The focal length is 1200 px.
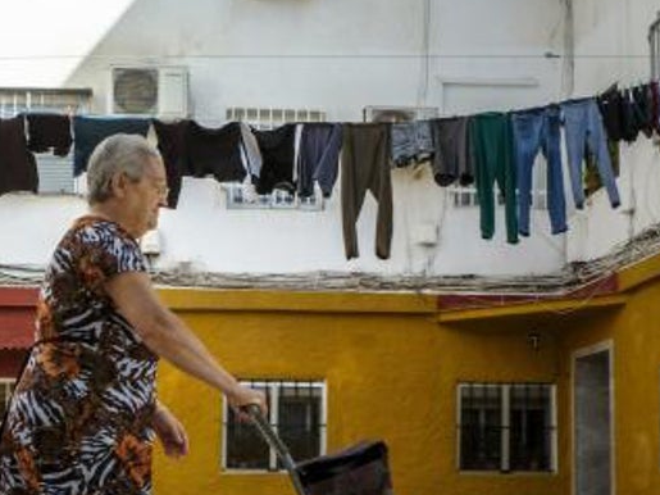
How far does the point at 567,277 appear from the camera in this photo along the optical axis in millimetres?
13541

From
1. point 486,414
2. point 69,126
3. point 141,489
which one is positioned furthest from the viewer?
point 486,414

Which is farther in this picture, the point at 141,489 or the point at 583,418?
the point at 583,418

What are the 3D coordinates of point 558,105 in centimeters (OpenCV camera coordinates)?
(205, -127, 1123)

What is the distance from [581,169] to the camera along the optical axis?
11149mm

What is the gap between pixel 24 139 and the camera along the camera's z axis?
11359 mm

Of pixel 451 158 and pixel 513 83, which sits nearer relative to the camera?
pixel 451 158

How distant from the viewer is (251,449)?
12991 millimetres

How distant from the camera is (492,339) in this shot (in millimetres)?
13497

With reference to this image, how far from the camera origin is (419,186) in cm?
1361

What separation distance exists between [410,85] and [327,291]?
8.46 ft

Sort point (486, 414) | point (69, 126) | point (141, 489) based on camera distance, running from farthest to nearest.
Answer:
point (486, 414) → point (69, 126) → point (141, 489)

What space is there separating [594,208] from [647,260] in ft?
5.97

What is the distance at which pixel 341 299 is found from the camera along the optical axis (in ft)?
43.3

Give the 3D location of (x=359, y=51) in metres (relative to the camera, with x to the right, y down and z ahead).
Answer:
(0.32, -2.20, 13.92)

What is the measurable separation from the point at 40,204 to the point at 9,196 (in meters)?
0.34

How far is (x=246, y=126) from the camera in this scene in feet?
38.4

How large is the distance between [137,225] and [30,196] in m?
9.49

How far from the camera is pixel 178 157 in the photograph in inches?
454

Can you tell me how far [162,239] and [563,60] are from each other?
4939 mm

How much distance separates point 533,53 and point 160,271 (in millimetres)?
4898

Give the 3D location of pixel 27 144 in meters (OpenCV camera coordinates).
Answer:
(-2.88, -0.98, 11.35)

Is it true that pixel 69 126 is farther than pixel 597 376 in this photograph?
No
